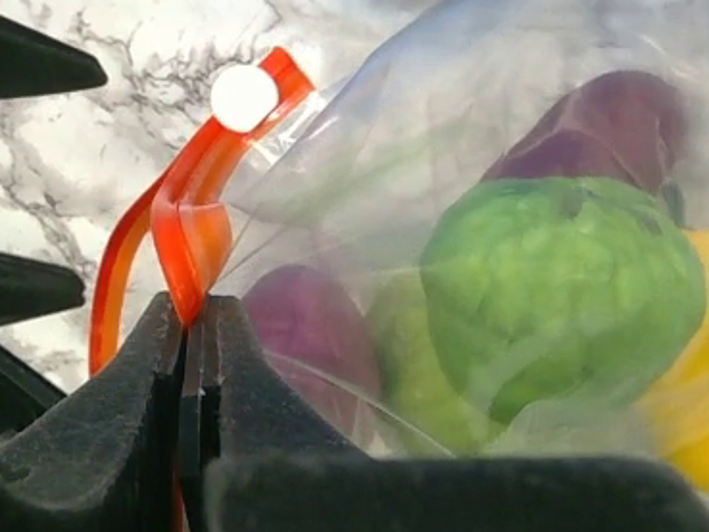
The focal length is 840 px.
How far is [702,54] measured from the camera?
340 millimetres

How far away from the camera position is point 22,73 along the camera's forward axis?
241 mm

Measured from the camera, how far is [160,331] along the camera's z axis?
120 millimetres

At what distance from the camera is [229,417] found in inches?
3.51

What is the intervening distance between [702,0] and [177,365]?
310 millimetres

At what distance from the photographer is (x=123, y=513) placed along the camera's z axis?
6.1cm

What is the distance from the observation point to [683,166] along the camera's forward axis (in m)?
0.321

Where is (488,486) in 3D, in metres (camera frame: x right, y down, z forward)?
(0.005, 0.009, 0.035)

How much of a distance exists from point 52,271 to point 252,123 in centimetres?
6.9

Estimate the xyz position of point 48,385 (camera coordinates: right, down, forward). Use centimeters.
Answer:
(-19.0, 7.5, 50.3)

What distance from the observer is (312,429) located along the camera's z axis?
88 mm

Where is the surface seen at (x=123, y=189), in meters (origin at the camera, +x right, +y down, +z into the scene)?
(-0.138, -0.046, 0.482)

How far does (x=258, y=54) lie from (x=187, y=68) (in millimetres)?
49

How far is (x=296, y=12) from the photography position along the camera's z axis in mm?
436

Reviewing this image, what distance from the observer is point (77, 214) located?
0.498 meters
